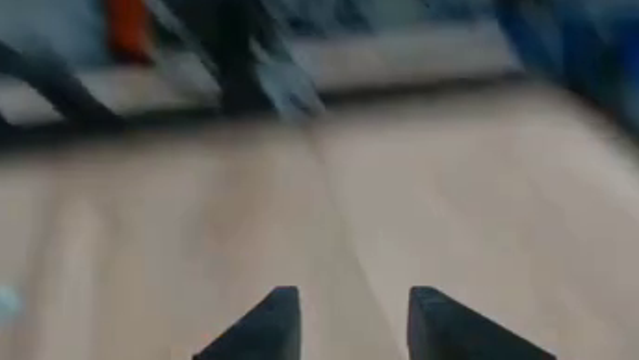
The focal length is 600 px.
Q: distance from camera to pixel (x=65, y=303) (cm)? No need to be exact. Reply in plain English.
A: From where the picture was taken, pixel (x=65, y=303) is about 41 centimetres away.
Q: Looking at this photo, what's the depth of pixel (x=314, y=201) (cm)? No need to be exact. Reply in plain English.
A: Pixel (x=314, y=201) is at a depth of 51 centimetres.
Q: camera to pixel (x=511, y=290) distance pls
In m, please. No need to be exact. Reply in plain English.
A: Seen from the camera, pixel (x=511, y=290) lies at a depth of 0.42 metres.
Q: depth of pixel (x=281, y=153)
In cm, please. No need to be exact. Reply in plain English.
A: Measured from the camera, pixel (x=281, y=153) is 58 centimetres away.
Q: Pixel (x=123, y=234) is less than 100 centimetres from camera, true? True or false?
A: True.
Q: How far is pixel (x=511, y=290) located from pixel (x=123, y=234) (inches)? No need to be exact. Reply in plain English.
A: Measured point to point, pixel (x=511, y=290) and pixel (x=123, y=234) are 12 inches apart.
